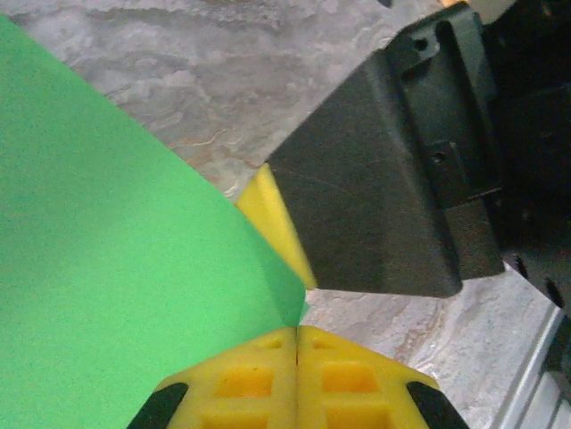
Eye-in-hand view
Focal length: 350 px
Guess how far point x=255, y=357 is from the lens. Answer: 0.074 m
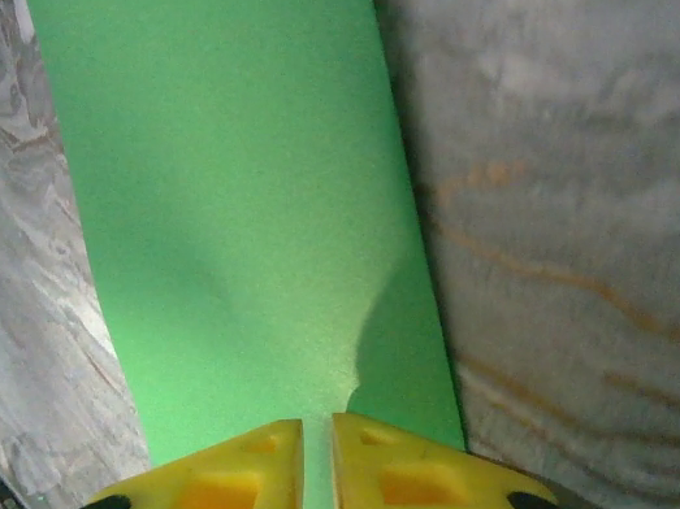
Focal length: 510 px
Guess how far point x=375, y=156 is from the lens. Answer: 0.071 m
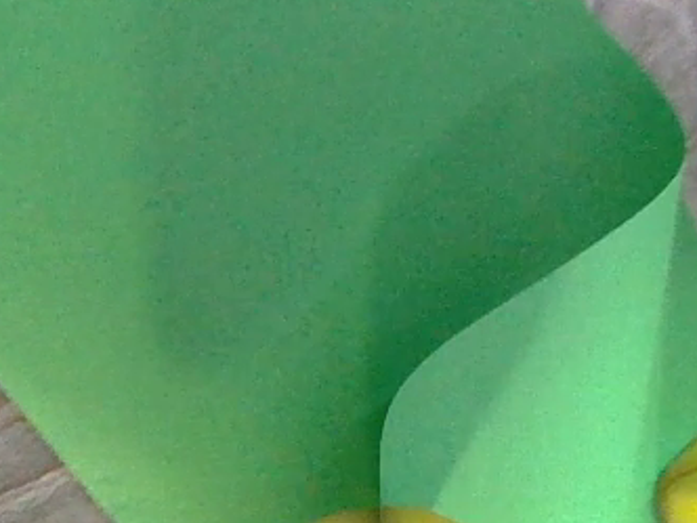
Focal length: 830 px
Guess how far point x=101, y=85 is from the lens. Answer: 0.092 m
